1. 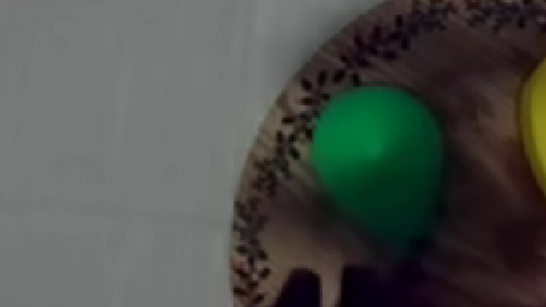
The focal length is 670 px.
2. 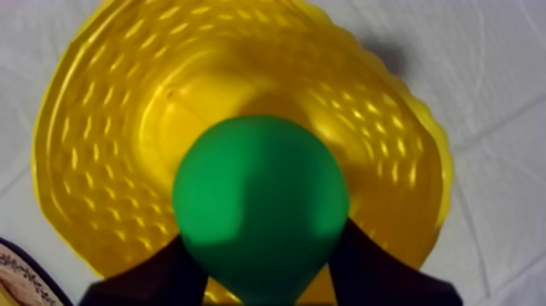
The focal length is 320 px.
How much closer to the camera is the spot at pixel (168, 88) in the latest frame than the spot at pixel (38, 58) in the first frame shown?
23.1cm
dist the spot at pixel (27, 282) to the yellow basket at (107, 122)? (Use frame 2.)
25.1cm
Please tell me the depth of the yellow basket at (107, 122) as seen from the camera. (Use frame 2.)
20.0cm
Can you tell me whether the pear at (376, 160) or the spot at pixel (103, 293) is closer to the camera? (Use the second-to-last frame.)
the pear at (376, 160)
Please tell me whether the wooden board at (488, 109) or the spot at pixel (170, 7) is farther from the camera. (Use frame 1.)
the spot at pixel (170, 7)
